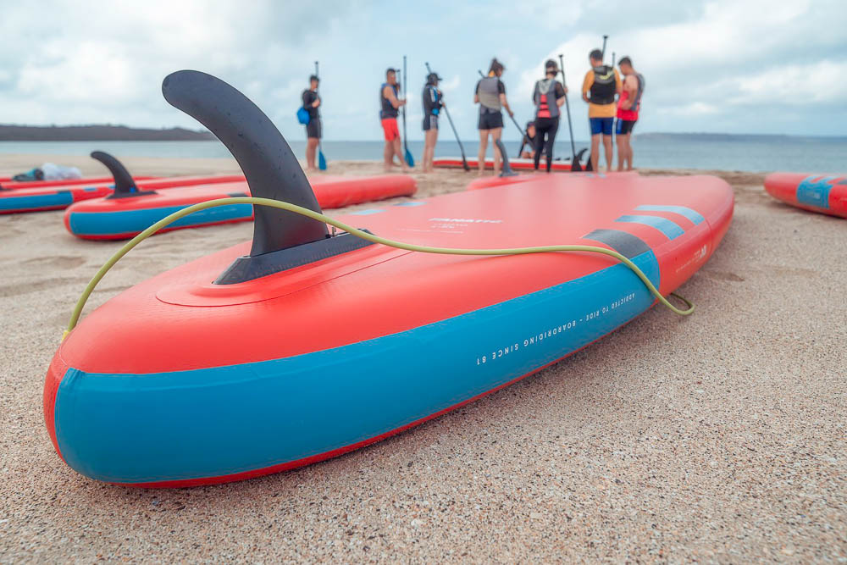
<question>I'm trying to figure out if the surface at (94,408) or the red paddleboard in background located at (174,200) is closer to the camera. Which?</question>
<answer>surface at (94,408)</answer>
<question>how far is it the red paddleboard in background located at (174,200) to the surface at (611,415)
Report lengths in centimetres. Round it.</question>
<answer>350</answer>
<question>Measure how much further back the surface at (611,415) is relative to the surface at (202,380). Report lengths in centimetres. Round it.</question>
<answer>34</answer>
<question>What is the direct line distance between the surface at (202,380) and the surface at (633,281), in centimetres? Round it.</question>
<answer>174</answer>
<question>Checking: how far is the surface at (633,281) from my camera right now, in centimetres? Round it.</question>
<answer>254</answer>
